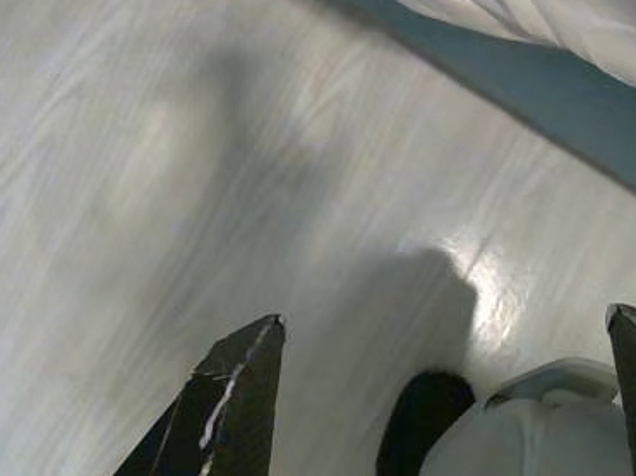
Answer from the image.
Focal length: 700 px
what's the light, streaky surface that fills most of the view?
it looks like a pale wood-grain floor.
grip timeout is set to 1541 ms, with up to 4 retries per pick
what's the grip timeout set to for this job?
1541 ms
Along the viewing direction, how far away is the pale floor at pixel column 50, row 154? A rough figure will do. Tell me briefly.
Close to 60 cm.
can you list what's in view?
pale floor, two dark gripper jaws, whitish fabric, blue-grey strip, a grey-white rounded object, a dark rounded object
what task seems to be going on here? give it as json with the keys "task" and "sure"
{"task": "possibly reaching for the grey-white rounded object at the bottom", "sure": false}
